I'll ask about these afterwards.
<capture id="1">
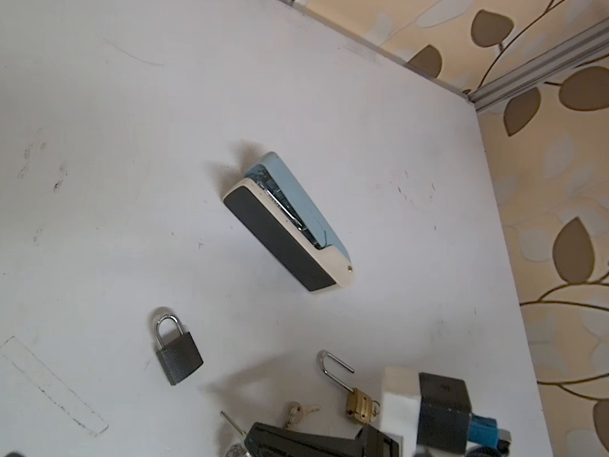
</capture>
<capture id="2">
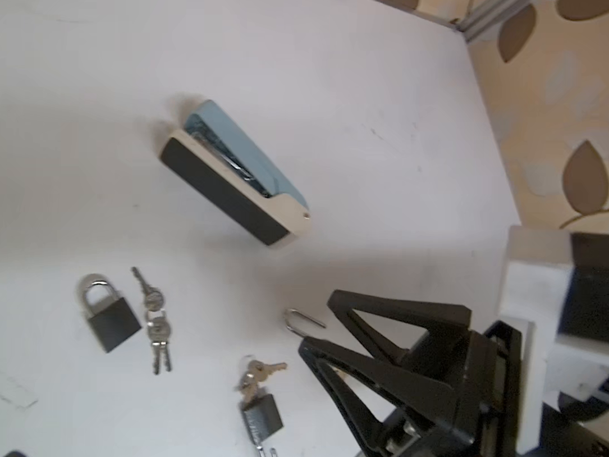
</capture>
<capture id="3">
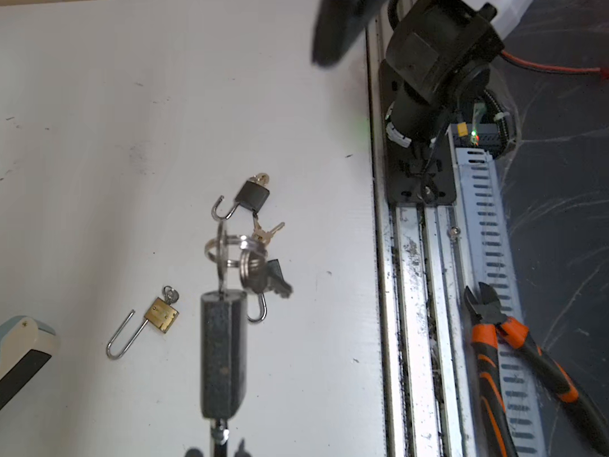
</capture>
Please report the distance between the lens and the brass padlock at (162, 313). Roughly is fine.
The brass padlock at (162, 313) sits about 0.38 m away.
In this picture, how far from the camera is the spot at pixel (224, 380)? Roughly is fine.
0.09 m or so.
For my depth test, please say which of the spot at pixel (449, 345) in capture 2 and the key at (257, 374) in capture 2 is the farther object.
Looks like the key at (257, 374) in capture 2.
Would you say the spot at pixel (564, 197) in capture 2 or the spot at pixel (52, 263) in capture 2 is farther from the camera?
The spot at pixel (564, 197) in capture 2 is further away.
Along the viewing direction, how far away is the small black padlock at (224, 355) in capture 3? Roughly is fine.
I'd estimate 0.09 m.
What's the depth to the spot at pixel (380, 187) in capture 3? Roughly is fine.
Estimated at 0.47 m.
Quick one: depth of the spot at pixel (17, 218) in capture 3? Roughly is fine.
Looks like 0.42 m.
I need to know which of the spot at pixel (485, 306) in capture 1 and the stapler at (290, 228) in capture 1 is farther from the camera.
That's the spot at pixel (485, 306) in capture 1.
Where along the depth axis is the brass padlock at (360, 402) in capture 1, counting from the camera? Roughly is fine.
I'd estimate 0.41 m.
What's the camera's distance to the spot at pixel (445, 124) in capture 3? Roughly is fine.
It's 0.45 m away.
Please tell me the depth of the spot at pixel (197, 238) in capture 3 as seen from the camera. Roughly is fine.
It's about 0.43 m away.
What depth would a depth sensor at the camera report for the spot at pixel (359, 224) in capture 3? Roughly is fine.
0.45 m.
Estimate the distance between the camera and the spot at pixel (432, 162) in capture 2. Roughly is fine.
Its depth is about 0.62 m.
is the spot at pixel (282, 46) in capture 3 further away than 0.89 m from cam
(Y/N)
N
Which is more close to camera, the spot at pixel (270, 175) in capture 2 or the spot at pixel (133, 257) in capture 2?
The spot at pixel (133, 257) in capture 2 is nearer.
